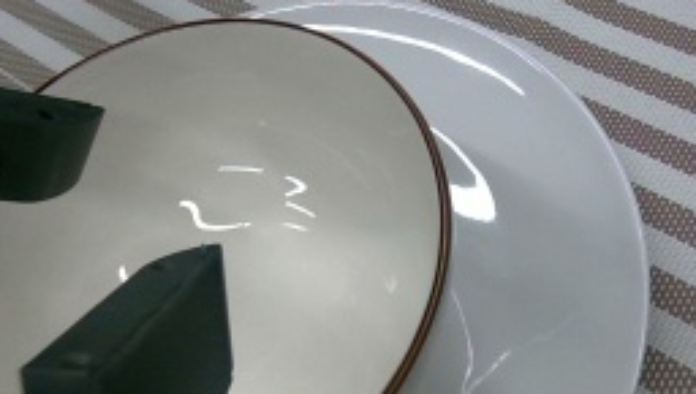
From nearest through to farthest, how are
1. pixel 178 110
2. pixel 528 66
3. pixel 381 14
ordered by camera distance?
pixel 178 110 → pixel 528 66 → pixel 381 14

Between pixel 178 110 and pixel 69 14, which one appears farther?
pixel 69 14

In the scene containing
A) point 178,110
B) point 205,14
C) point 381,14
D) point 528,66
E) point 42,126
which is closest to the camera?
point 42,126

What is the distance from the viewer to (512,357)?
155mm

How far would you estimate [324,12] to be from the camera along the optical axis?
0.221 meters

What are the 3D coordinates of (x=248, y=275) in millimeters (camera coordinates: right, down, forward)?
(-30, 25, 187)

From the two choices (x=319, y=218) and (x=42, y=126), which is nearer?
(x=42, y=126)

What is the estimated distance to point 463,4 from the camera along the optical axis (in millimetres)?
232

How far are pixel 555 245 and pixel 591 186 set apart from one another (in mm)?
21

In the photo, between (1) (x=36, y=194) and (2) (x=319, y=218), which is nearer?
(1) (x=36, y=194)

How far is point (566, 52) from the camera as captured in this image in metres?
0.210

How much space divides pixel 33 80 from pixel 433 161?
0.678 feet

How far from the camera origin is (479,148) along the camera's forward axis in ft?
0.618

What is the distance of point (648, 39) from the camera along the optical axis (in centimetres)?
20.6

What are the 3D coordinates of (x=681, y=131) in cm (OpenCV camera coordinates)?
(11.0, -2.2, 18.5)

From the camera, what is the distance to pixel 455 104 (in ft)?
0.646

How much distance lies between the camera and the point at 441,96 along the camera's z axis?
0.200m

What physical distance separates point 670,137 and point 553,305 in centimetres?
7.6

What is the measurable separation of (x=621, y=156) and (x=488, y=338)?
0.077 m

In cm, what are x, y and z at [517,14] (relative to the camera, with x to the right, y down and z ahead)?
(6.5, -6.9, 22.4)

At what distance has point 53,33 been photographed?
0.900 feet

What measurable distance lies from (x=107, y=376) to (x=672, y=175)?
0.573ft

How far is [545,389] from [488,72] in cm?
10.4
